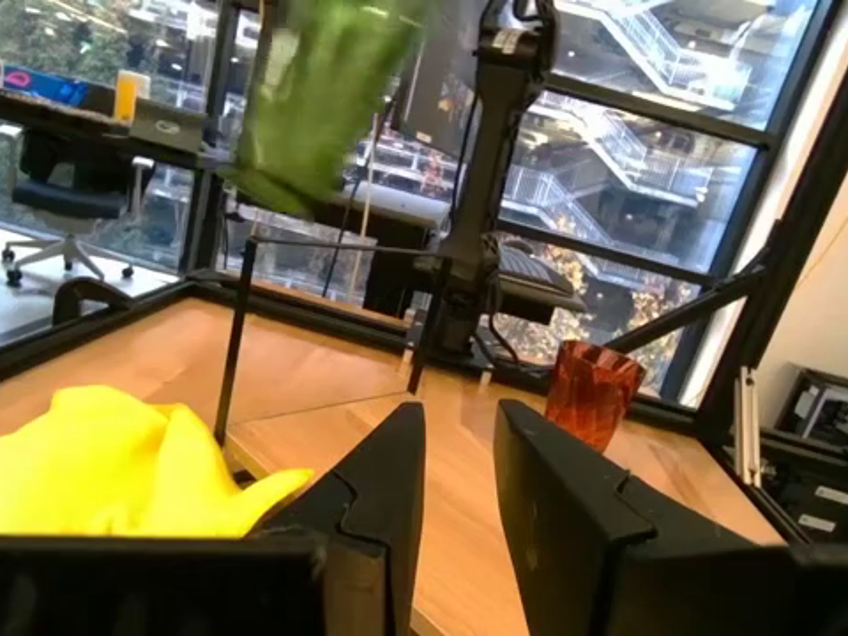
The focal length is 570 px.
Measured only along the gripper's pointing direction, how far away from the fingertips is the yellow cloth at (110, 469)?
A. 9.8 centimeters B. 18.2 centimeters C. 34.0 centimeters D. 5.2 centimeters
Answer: B
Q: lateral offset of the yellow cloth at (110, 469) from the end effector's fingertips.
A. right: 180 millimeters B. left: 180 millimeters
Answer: B
